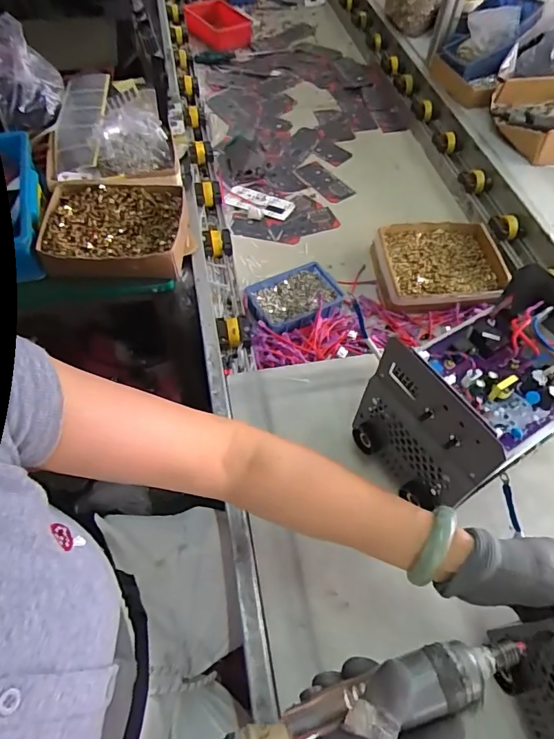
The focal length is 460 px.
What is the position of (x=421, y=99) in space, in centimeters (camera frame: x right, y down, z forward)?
(37.4, -69.9, 118.5)

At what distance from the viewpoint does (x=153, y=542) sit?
1.949 ft

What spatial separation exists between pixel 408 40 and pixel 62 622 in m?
1.623

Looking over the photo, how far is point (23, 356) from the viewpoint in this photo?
0.274 metres

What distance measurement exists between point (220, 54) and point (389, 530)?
148.0cm

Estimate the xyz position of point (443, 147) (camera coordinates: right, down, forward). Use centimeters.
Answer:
(39.0, -51.9, 107.3)

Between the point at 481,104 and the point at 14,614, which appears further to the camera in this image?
the point at 481,104

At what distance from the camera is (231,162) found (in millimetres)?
1067

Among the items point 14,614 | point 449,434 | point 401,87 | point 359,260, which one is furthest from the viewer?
point 401,87

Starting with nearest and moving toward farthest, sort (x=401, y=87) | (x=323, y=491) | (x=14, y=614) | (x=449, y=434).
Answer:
(x=14, y=614) < (x=323, y=491) < (x=449, y=434) < (x=401, y=87)

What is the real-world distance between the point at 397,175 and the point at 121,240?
673 mm

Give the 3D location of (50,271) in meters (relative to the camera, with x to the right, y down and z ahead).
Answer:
(-0.363, -0.156, 0.734)

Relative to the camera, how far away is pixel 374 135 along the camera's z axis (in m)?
1.149

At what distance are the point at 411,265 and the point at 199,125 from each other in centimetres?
64.1

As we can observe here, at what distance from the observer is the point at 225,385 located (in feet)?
2.096

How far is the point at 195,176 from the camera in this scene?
37.14 inches

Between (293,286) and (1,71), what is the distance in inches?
28.40

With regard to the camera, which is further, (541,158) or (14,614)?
(541,158)

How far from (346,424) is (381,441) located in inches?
2.35

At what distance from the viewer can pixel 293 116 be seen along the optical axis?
1.204m

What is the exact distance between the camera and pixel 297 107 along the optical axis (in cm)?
123.1

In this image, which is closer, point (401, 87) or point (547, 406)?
point (547, 406)

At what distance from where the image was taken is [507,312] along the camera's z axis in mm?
550
